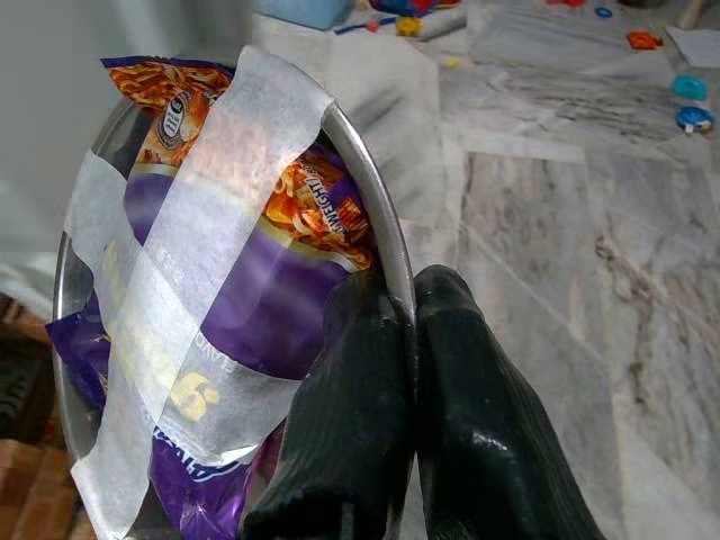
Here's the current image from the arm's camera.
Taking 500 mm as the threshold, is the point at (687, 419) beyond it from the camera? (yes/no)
yes
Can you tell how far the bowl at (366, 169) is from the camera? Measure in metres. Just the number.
0.092
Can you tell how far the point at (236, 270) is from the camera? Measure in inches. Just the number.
4.4
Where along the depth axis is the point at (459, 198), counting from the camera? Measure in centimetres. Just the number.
107.3
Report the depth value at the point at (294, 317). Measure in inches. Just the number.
4.4
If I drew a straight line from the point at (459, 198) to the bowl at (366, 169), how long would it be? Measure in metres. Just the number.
1.016
